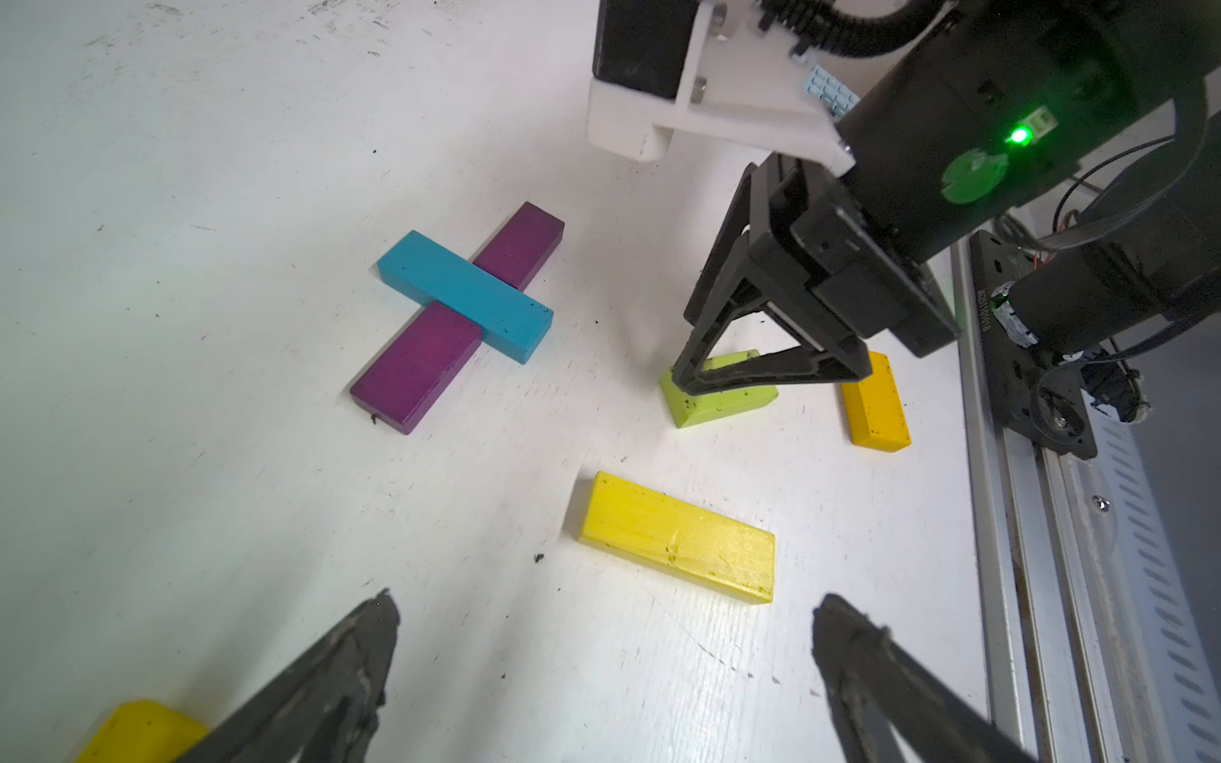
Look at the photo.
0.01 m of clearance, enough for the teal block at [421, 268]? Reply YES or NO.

NO

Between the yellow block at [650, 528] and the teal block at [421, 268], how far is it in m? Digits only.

0.169

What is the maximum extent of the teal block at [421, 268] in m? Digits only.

0.092

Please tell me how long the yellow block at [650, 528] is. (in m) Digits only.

0.089

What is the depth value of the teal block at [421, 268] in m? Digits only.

0.225

